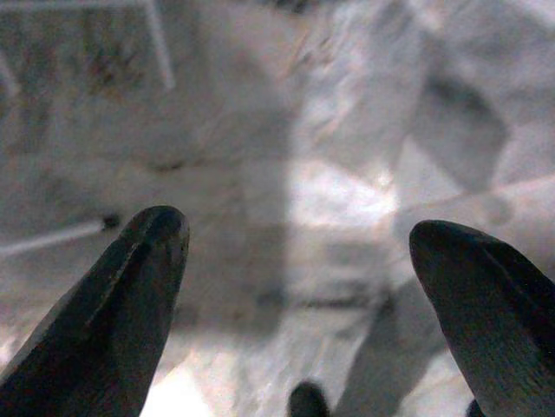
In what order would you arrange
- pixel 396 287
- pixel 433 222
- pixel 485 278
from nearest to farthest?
pixel 485 278
pixel 433 222
pixel 396 287

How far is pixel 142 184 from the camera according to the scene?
78.6 cm

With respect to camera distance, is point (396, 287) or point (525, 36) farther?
point (525, 36)

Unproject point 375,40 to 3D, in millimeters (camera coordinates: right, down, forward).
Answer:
(228, -402, 830)

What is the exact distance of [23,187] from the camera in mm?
804

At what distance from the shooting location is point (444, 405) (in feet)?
1.926

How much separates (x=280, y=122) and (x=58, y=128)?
20.85 inches

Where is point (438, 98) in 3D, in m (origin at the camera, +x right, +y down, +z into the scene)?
(0.359, -0.250, 0.790)

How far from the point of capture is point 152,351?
74 millimetres

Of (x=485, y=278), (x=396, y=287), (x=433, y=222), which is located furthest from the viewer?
(x=396, y=287)

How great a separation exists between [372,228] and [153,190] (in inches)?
18.87

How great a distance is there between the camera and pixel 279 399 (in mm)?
605

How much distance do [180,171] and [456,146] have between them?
0.611 metres

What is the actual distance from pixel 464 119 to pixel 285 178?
42.4 centimetres

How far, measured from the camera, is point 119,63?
858 millimetres

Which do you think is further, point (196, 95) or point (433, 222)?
point (196, 95)

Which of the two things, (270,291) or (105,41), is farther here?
(105,41)

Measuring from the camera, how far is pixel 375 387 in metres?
0.601

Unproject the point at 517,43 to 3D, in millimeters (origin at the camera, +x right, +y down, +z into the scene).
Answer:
(558, -388, 817)

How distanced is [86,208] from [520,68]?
104.7 cm

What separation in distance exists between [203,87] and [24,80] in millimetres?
454

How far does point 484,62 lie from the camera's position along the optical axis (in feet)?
2.657

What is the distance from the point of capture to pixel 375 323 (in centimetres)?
63.2
